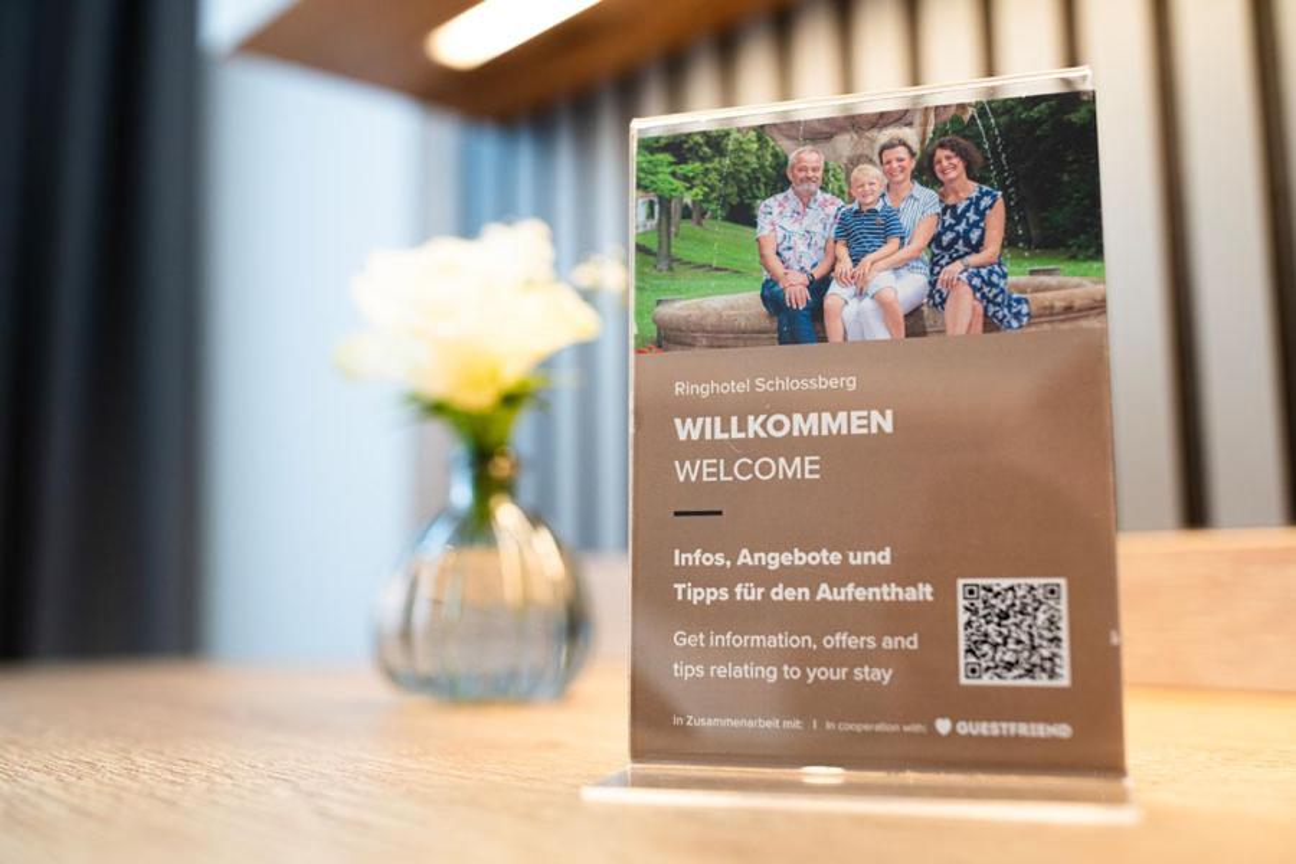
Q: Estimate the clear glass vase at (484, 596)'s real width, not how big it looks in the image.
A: 0.099 meters
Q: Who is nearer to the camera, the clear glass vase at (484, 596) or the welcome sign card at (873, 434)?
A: the welcome sign card
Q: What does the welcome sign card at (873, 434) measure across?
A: 0.130 meters
